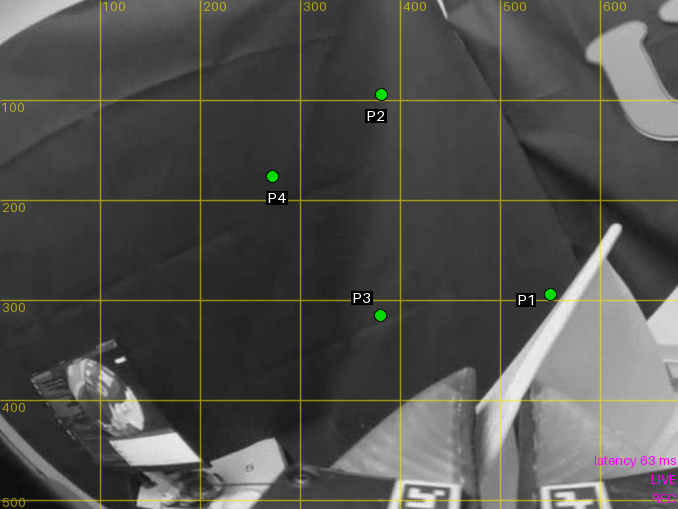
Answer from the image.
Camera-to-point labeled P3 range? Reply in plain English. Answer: The camera is 91.1 cm from the point labeled P3.
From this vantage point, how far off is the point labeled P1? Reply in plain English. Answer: Somewhere near 91.9 cm.
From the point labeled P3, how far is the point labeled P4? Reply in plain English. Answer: roughly 41.9 cm
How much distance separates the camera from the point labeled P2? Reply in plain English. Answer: Looks like 92.8 cm.
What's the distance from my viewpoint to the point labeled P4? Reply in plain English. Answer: Looks like 89.0 cm.
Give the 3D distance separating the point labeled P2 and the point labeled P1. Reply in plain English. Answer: They're about 71.6 cm apart.
